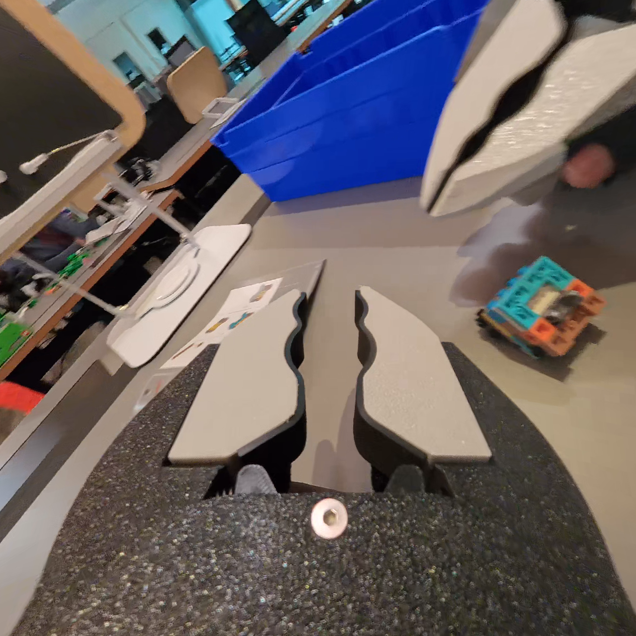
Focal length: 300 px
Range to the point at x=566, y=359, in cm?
13.5
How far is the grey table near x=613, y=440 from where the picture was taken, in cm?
11.2
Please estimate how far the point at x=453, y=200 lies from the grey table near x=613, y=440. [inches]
4.7
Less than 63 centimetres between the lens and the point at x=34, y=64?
yes
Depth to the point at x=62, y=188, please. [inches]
13.7
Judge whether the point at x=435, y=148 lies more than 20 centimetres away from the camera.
no
